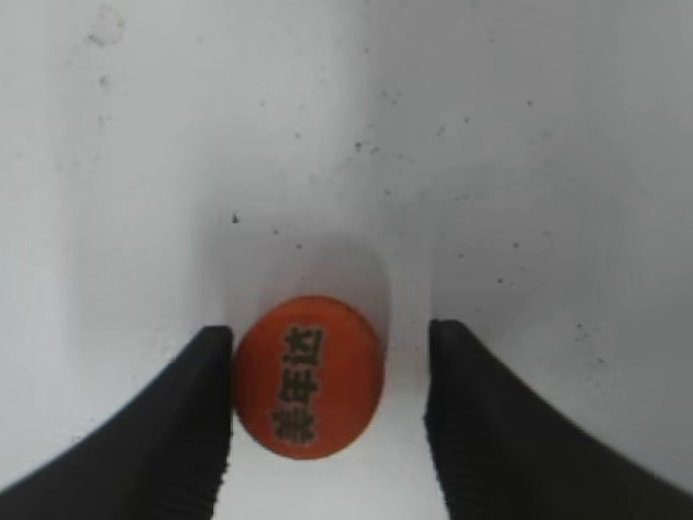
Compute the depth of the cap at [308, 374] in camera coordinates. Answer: Around 11 centimetres.
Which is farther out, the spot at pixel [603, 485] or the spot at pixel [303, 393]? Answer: The spot at pixel [303, 393].
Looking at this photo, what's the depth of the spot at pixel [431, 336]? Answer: Around 12 centimetres.
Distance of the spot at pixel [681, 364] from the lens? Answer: Around 12 centimetres.
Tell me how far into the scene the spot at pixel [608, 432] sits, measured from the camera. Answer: Around 13 centimetres.
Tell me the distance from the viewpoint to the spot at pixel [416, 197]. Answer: Around 12 centimetres.
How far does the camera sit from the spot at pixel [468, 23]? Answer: Around 11 centimetres.
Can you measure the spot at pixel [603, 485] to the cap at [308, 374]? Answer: Around 5 centimetres.
